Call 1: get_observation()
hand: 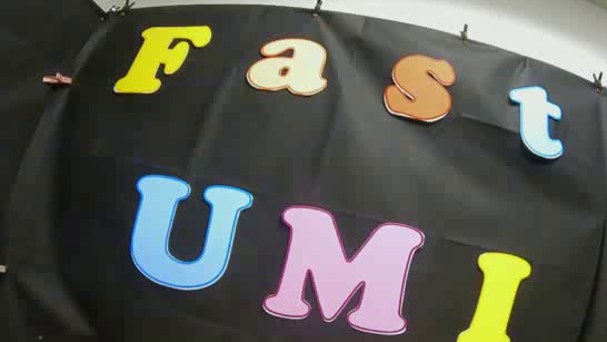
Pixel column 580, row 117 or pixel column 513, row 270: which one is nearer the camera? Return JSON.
{"answer": "pixel column 513, row 270"}
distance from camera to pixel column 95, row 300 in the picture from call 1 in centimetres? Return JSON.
{"answer_cm": 85.6}
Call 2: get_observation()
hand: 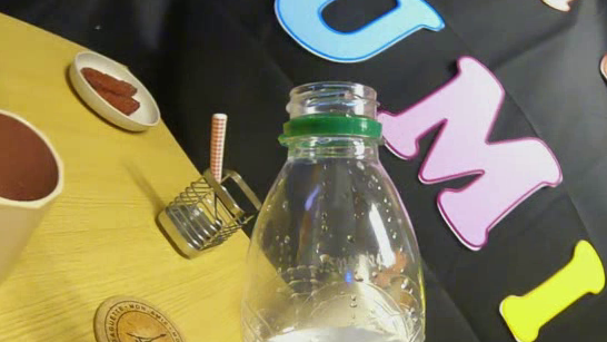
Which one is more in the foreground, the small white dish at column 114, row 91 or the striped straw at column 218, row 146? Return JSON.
{"answer": "striped straw"}
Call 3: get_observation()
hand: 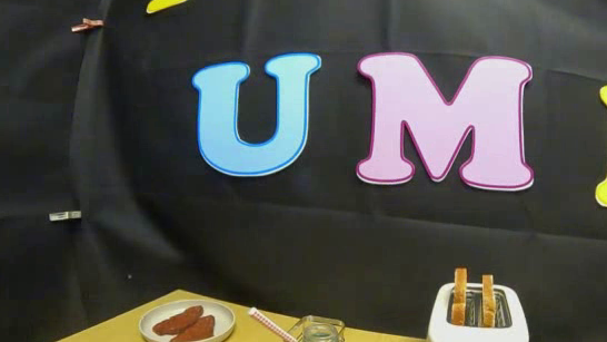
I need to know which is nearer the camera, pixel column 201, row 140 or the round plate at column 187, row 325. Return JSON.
{"answer": "round plate at column 187, row 325"}
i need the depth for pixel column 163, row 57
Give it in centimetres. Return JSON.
{"answer_cm": 96.0}
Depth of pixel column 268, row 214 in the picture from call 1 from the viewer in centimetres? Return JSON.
{"answer_cm": 88.7}
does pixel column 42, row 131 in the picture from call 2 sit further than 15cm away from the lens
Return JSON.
{"answer": true}
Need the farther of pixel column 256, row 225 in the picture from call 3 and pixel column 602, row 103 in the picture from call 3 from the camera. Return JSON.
{"answer": "pixel column 256, row 225 in the picture from call 3"}
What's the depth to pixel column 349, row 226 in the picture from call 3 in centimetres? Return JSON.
{"answer_cm": 72.9}
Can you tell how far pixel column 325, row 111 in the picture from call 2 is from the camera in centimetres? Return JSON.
{"answer_cm": 10.7}
